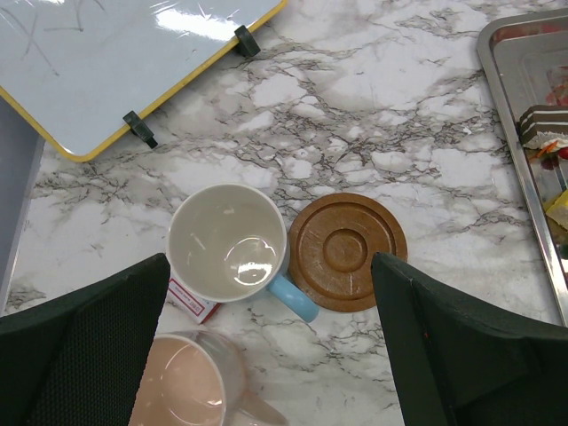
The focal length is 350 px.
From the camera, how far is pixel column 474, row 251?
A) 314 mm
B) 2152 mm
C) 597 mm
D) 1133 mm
A) 314 mm
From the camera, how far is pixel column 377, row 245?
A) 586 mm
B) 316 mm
B) 316 mm
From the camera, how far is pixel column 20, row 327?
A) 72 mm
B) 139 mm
A) 72 mm
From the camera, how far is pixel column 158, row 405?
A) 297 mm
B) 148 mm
A) 297 mm
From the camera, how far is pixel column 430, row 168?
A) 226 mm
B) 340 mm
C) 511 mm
B) 340 mm
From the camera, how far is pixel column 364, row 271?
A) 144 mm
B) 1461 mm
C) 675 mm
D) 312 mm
D) 312 mm
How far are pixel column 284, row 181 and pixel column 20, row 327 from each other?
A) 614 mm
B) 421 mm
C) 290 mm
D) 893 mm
C) 290 mm
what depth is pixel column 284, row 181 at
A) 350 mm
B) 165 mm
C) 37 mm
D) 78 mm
A) 350 mm
